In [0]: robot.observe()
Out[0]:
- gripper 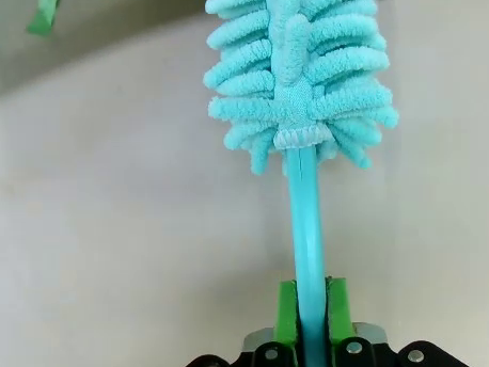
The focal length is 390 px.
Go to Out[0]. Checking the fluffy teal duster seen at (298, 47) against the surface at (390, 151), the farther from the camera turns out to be the surface at (390, 151).
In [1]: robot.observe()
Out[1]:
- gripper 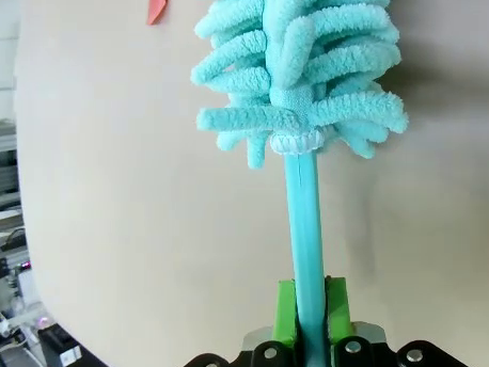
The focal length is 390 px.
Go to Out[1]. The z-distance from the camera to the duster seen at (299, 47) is 10 centimetres.
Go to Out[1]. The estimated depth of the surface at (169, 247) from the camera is 29 centimetres.
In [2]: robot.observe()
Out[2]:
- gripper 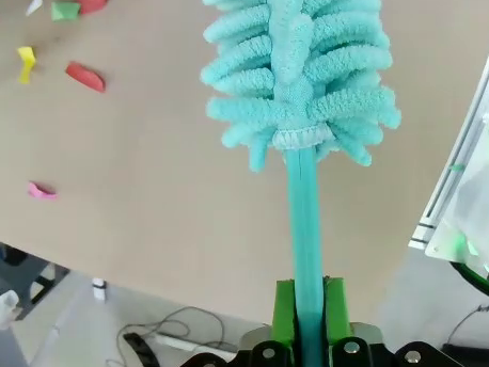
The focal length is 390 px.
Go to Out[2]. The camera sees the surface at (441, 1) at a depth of 29 centimetres.
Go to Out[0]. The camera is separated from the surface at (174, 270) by 25 centimetres.
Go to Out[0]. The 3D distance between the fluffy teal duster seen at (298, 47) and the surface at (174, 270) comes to 19 centimetres.
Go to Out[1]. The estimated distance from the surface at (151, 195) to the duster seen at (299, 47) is 21 centimetres.
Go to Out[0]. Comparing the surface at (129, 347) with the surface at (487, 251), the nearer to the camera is the surface at (487, 251).
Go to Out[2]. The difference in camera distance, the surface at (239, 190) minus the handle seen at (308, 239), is 30 centimetres.
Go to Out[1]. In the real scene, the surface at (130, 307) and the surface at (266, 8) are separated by 31 centimetres, point to point.
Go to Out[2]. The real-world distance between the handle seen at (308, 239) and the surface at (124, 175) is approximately 35 centimetres.
